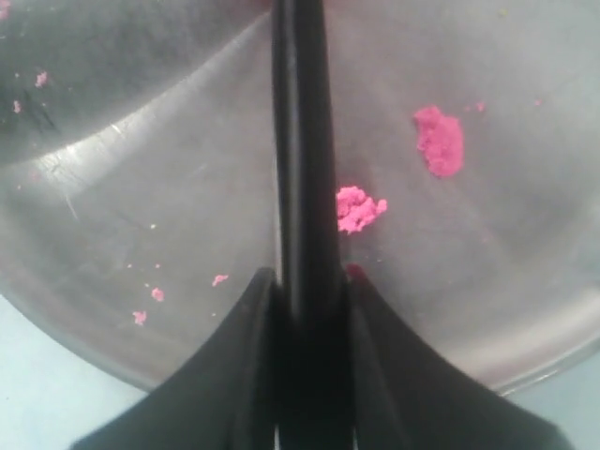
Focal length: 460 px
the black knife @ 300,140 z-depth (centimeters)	11.3
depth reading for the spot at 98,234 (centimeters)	14.5
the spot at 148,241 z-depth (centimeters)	14.5
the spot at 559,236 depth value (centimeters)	13.8
